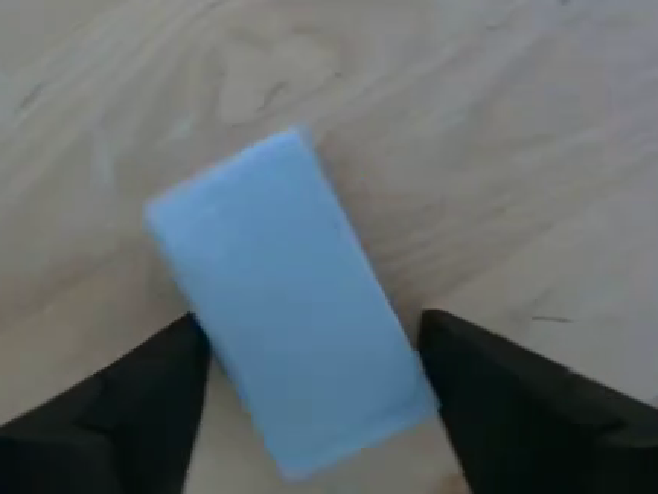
Prompt: Across, is the light-blue block bigger than 79 mm? Reply YES or NO.
Response: NO.

Prompt: What is the longest dimension of the light-blue block?
Response: It's 62 mm long.

Prompt: How far off is the light-blue block from whoever took this picture?
Response: It's about 93 mm away.

